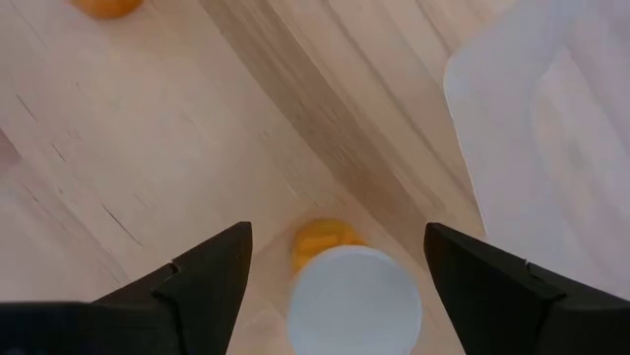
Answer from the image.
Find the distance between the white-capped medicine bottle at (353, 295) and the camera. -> The camera is 10.2 cm from the white-capped medicine bottle at (353, 295).
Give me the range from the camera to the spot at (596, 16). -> It's roughly 17.1 cm from the lens.
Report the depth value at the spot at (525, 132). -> Depth: 17.2 cm.
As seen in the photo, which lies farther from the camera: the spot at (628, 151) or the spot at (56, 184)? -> Probably the spot at (628, 151).
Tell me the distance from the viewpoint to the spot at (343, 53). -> It's 16.0 cm away.
